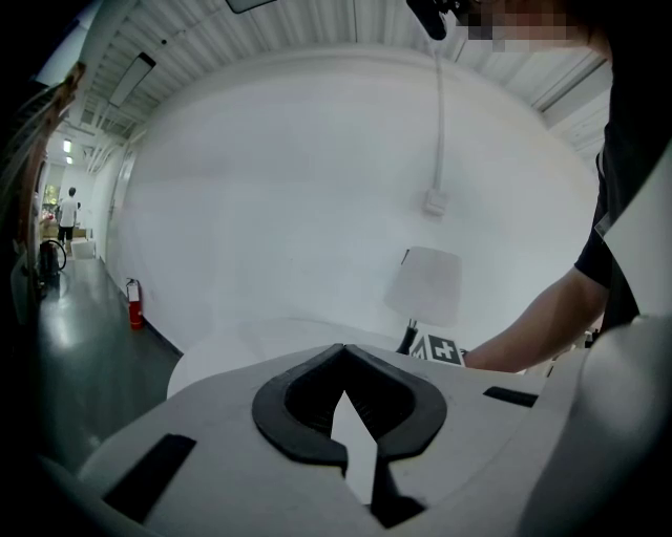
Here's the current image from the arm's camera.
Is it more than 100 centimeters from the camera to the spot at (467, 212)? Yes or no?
No.
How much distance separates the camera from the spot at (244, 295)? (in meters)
Its depth is about 0.693 meters.
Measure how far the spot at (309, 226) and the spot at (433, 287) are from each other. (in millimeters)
Roughly 504 millimeters in a straight line.
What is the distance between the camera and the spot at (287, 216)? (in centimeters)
The spot at (287, 216) sits about 64.4 centimeters away.
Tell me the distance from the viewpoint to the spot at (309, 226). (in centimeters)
Looks like 63.6 centimeters.
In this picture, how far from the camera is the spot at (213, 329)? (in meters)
The camera is 0.738 meters from the spot at (213, 329).
